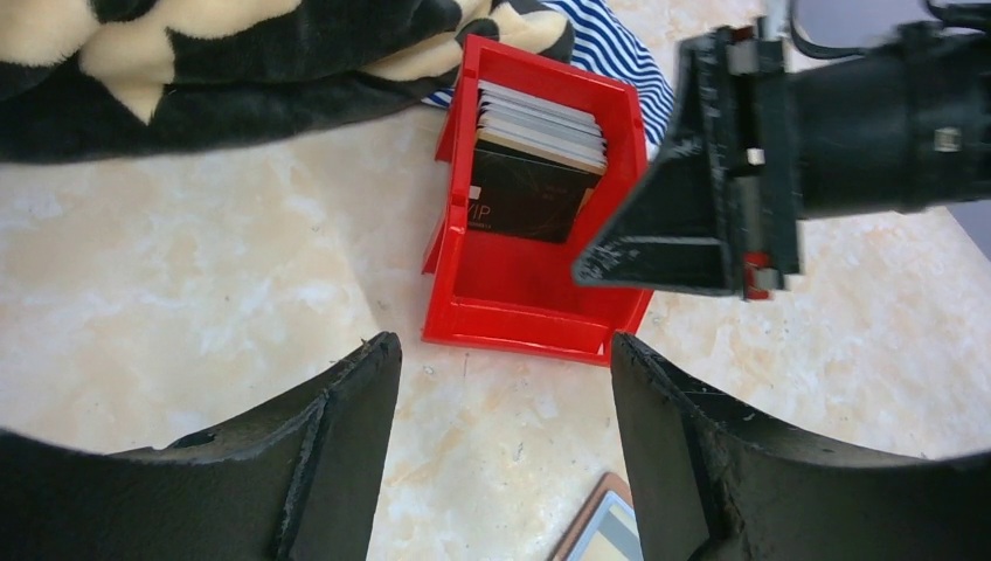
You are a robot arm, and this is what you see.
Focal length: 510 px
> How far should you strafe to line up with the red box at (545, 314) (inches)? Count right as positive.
0.9
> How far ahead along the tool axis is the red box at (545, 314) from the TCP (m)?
0.081
